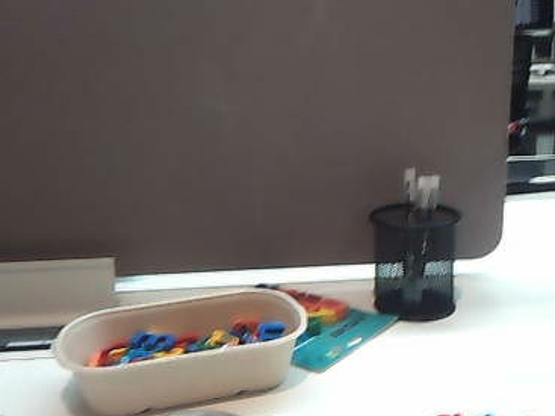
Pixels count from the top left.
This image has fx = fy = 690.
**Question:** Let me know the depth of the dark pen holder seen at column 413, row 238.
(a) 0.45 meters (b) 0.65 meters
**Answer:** b

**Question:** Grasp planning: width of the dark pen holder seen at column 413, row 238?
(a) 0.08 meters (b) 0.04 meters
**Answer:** a

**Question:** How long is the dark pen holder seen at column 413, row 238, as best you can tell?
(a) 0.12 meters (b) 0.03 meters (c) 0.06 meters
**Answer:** a

